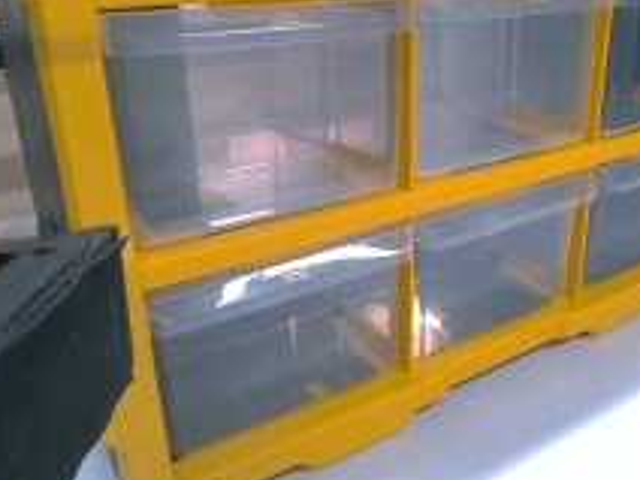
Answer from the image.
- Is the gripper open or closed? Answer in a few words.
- Can't tell from this view
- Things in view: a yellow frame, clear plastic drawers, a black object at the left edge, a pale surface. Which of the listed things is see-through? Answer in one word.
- Drawers
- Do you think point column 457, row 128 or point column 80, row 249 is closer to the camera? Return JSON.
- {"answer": "point column 80, row 249"}
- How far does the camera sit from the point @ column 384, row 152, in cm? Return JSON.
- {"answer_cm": 27.3}
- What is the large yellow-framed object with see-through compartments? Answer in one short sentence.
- It is a storage organizer with clear plastic drawers.
